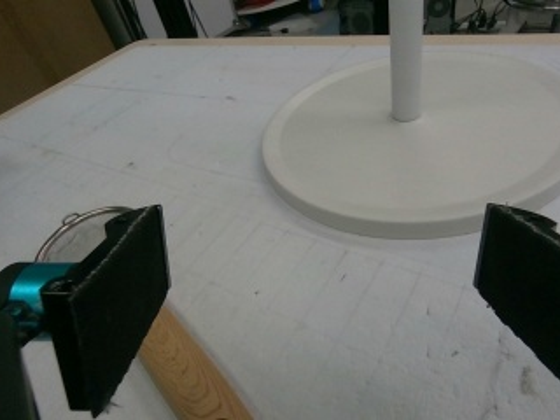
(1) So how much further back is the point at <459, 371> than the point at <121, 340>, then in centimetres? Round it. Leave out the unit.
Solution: 7
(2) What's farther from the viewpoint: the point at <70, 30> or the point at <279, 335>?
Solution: point at <70, 30>
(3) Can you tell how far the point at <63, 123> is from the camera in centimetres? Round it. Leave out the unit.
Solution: 44
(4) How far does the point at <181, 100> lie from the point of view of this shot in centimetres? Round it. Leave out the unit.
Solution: 41
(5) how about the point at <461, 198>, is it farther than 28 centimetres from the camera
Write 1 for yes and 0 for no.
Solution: 0
